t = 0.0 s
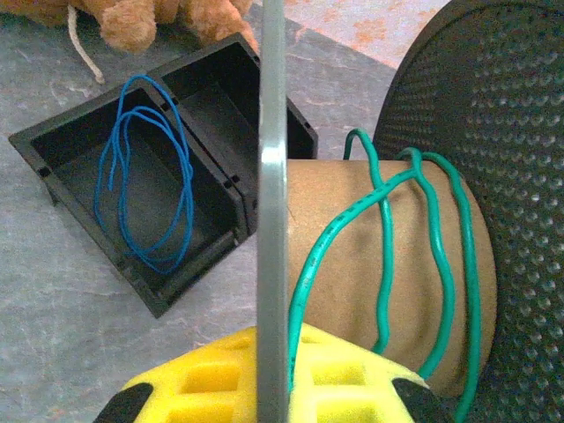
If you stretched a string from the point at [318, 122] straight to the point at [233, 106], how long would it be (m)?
around 0.128 meters

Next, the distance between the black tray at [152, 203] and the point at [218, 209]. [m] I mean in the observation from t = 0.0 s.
around 0.072 meters

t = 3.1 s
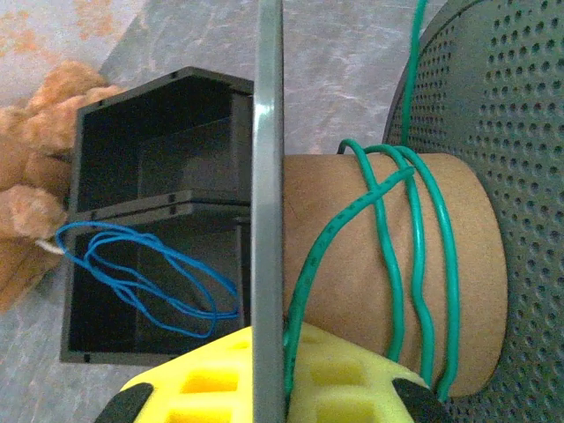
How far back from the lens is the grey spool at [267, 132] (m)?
around 0.051 meters

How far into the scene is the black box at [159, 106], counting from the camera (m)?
around 0.338 meters

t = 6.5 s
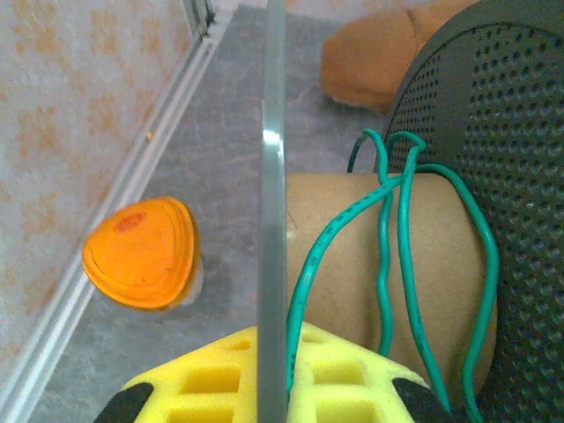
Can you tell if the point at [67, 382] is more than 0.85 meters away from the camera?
nope

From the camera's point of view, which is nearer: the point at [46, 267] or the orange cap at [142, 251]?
the orange cap at [142, 251]

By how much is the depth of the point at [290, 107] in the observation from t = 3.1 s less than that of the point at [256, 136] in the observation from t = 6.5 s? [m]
0.109 meters

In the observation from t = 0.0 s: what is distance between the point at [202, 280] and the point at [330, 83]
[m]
around 0.350 meters

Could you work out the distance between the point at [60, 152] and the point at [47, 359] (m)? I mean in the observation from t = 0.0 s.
around 0.180 meters

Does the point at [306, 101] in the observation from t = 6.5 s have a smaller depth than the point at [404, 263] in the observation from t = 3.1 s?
nope

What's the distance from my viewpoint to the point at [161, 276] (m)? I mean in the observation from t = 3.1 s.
around 0.362 meters

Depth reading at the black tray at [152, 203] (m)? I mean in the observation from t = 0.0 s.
around 0.359 meters

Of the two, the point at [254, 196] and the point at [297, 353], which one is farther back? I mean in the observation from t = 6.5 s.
the point at [254, 196]

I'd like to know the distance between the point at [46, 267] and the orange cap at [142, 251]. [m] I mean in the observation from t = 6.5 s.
around 0.209 meters

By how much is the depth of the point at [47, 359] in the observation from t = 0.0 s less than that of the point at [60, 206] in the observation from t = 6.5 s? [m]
0.110 meters

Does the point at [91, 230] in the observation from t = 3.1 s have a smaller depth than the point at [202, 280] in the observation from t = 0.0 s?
yep

